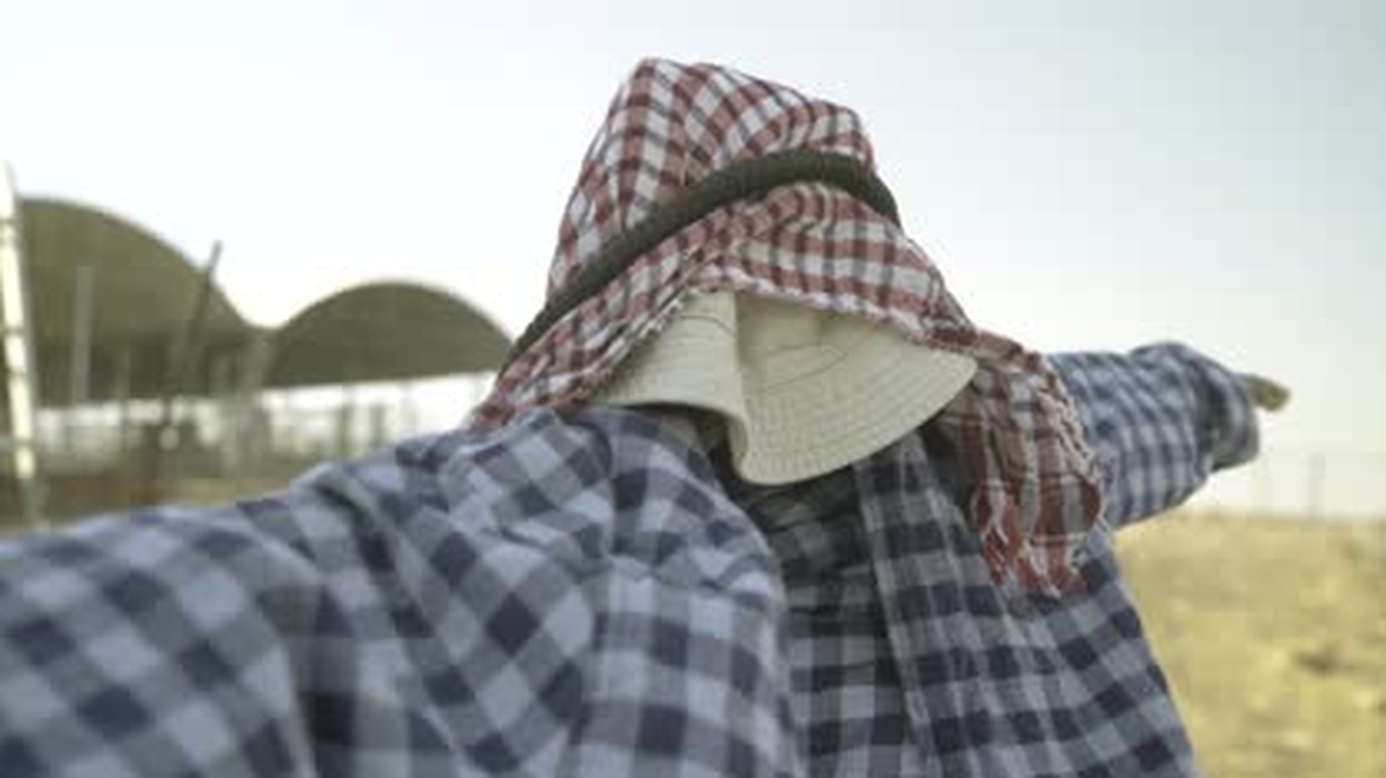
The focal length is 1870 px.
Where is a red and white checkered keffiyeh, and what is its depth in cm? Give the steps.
Position in the image: (815, 274)
Endpoints: (589, 154), (1095, 493)
Apparent size = sqrt((1095 - 589)**2 + (493 - 154)**2) = 609 px
True size ~ 45.9 cm
Depth = focal length * true size / apparent size = 1870 * 45.9 / 609 = 140.9 cm
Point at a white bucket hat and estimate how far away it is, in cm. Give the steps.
Position in the image: (789, 384)
Endpoints: (619, 367), (952, 397)
Apparent size = sqrt((952 - 619)**2 + (397 - 367)**2) = 334 px
True size ~ 24.5 cm
Depth = focal length * true size / apparent size = 1870 * 24.5 / 334 = 137.2 cm
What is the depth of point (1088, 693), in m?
1.48
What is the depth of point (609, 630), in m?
1.16
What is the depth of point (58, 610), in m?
1.04
